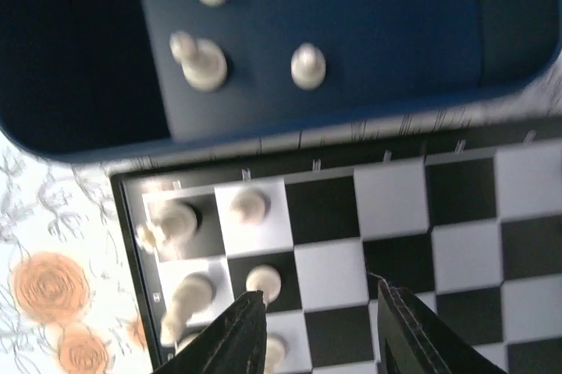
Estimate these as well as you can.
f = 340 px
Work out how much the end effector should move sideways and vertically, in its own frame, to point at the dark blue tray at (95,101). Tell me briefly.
Go 4.4 inches to the left and 1.7 inches up.

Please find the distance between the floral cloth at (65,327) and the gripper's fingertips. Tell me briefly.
6.5 inches away.

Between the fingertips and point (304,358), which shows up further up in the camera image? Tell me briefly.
The fingertips are further up in the camera image.

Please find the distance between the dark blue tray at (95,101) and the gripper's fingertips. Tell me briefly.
5.8 inches away.

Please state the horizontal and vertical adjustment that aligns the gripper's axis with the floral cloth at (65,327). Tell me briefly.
Shift 5.5 inches to the left and 2.8 inches down.

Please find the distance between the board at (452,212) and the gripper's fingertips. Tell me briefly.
3.4 inches away.

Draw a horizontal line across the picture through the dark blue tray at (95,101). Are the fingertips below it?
Yes.

